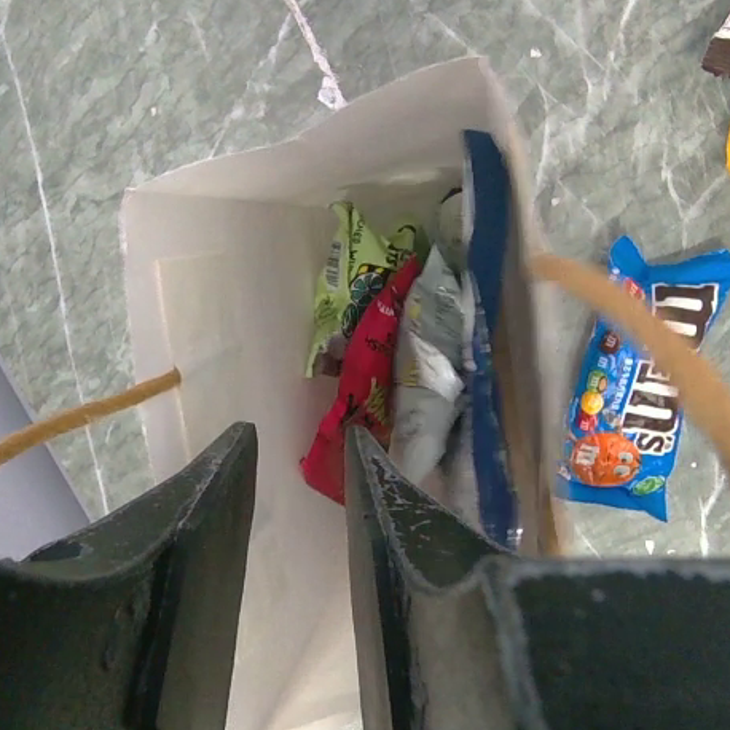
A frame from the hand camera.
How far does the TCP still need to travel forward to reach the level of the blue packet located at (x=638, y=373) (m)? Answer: 0.098 m
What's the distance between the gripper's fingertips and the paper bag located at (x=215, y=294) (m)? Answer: 0.052 m
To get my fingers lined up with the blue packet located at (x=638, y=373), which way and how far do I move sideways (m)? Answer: right 0.140 m
